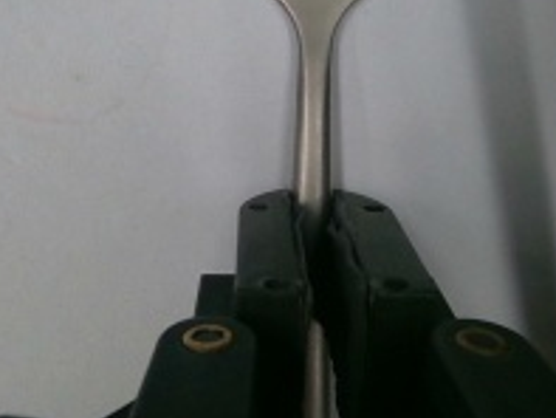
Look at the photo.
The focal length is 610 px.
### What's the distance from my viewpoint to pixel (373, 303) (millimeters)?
72 millimeters.

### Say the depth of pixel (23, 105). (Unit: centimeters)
10 centimeters.

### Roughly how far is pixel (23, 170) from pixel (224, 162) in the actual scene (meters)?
0.03 meters.

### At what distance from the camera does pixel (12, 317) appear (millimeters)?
104 millimeters.

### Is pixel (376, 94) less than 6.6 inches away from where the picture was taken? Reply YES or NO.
YES.

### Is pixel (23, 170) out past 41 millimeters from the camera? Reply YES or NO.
YES.

